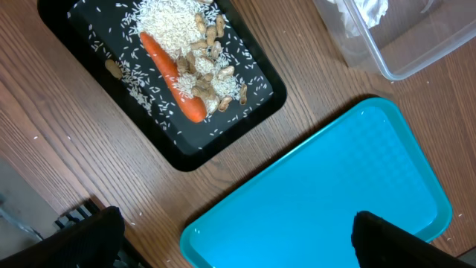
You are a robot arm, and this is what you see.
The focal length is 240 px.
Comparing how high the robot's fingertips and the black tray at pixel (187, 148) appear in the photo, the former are lower.
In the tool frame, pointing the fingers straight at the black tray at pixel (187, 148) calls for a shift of 7.7 cm left and 10.7 cm down.
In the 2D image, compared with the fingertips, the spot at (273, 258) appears lower.
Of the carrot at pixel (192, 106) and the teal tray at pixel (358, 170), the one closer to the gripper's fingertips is the carrot.
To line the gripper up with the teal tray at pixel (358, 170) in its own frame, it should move 19.8 cm right and 15.6 cm down.
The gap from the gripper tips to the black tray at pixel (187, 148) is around 28.1 cm.
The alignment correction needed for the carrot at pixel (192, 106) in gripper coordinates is 6.2 cm left and 3.7 cm down.
